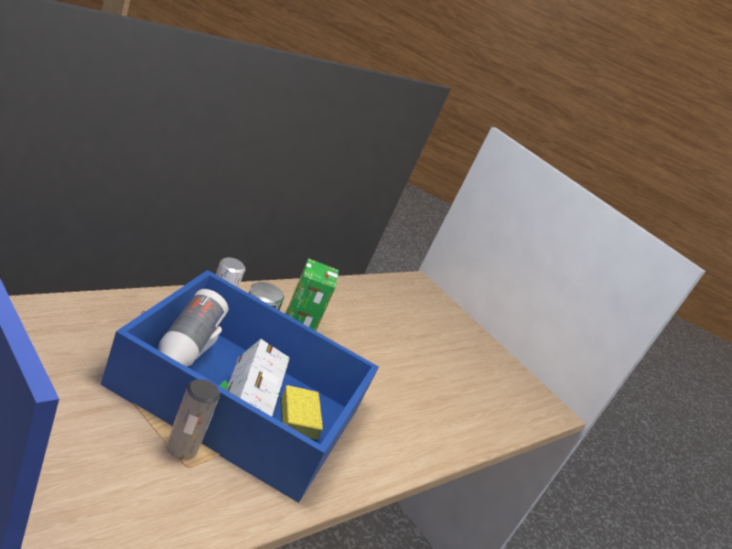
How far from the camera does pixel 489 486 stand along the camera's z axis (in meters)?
1.99

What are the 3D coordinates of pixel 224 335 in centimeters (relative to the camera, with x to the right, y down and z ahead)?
(-29.3, 12.6, 147.5)

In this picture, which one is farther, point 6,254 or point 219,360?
point 6,254

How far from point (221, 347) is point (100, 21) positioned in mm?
668

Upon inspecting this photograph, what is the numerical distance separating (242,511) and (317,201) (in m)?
1.05

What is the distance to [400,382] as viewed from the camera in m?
1.60

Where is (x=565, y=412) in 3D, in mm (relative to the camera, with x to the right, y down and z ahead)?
(496, 343, 1775)

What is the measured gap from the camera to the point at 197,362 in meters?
1.38

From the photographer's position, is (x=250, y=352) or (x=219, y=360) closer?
(x=250, y=352)

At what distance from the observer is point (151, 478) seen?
1112 millimetres

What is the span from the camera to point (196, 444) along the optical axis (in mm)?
1153

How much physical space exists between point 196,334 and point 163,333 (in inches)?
5.37

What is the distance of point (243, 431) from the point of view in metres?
1.17

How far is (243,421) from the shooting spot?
1.16 metres

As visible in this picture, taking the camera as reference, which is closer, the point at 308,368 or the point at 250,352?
the point at 250,352

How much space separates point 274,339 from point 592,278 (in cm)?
80.7

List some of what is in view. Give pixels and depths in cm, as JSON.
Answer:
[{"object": "bottle", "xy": [194, 327], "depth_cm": 125.8}, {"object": "sponge", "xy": [302, 411], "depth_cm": 132.4}, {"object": "box", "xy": [259, 376], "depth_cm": 125.6}, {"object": "can", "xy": [193, 418], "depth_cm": 111.8}]

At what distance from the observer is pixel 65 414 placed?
1151 mm
